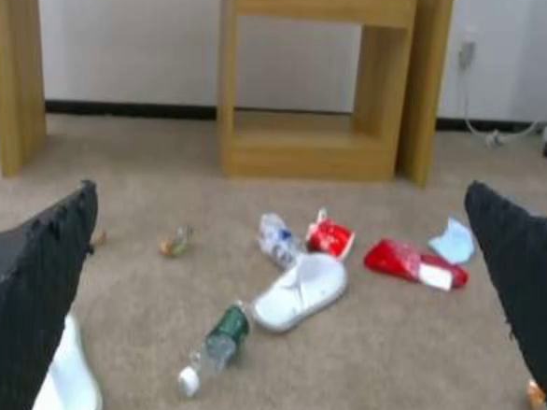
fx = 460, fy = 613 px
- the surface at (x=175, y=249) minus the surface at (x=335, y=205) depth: -336 millimetres
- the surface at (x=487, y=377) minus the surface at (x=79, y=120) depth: -987 millimetres
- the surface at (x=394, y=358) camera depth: 817 millimetres
